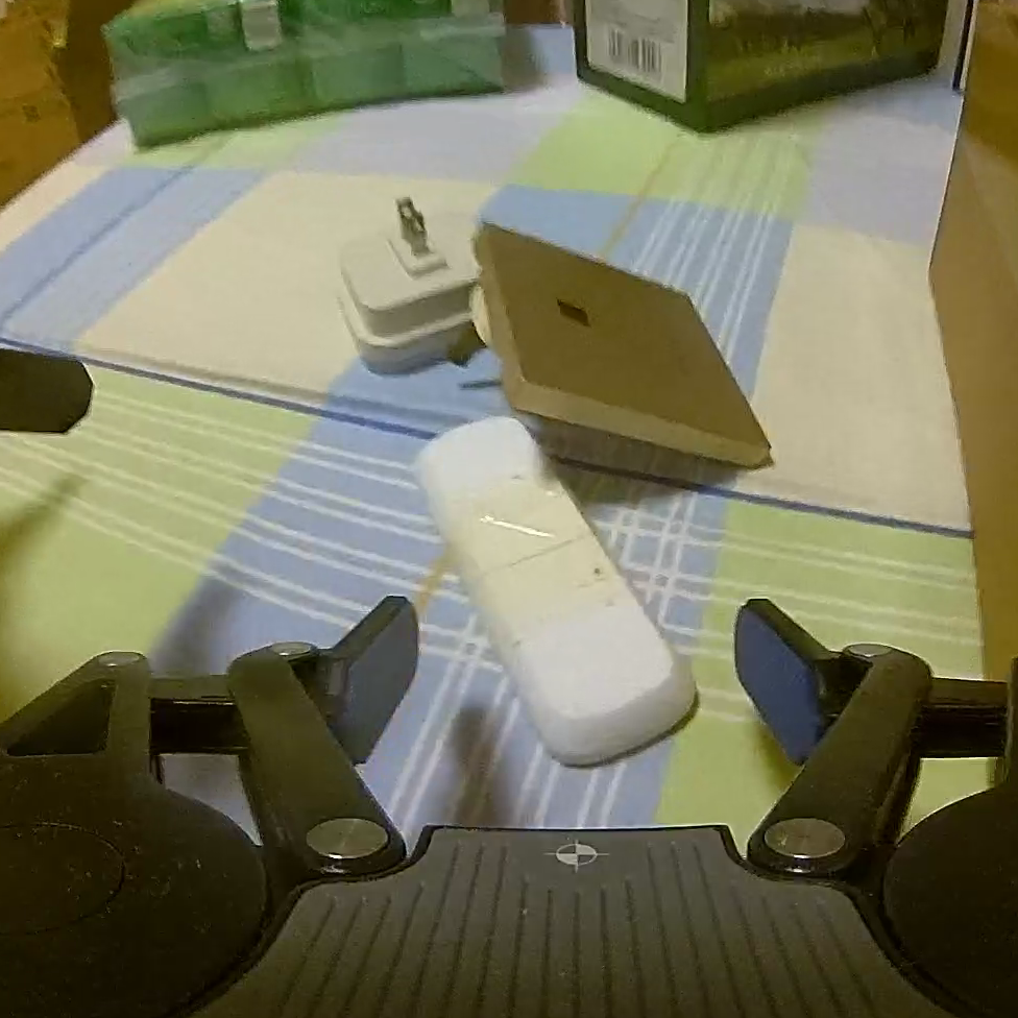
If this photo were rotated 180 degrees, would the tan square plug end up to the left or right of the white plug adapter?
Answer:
left
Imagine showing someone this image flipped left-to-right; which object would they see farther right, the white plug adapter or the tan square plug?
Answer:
the white plug adapter
